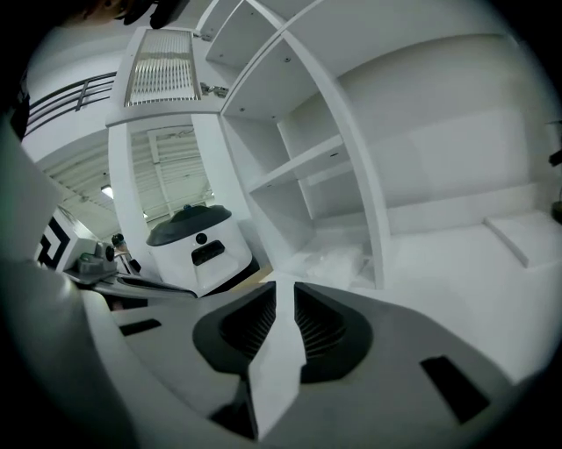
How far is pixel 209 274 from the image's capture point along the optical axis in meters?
0.581

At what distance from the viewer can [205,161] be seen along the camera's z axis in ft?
4.132

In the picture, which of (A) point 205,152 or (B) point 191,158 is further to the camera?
(B) point 191,158

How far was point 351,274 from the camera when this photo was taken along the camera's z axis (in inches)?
8.80

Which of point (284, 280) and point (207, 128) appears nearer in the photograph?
point (284, 280)

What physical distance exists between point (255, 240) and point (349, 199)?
30.88 inches

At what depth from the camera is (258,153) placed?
1.255 feet

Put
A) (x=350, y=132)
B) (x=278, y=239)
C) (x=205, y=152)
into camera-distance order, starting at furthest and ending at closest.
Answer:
(x=205, y=152) → (x=278, y=239) → (x=350, y=132)

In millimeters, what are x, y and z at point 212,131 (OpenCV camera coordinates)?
(-590, -759, 921)

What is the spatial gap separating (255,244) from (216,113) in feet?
2.964

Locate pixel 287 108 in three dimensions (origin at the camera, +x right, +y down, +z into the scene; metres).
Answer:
(0.017, -0.388, 0.373)

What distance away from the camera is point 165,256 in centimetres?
48.3

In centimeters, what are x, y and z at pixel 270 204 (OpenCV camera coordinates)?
(-3.8, -5.0, 38.9)

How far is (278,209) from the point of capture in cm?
41.2

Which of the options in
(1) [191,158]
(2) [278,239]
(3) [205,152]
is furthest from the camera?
(1) [191,158]

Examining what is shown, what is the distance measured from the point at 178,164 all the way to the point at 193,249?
341.7 centimetres

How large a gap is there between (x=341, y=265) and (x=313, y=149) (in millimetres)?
214

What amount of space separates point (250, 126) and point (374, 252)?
0.471 meters

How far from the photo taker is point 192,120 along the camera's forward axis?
1258mm

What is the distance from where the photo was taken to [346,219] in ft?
1.432

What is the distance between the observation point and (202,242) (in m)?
0.583

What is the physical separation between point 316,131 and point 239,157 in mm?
274

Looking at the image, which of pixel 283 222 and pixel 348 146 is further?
pixel 283 222
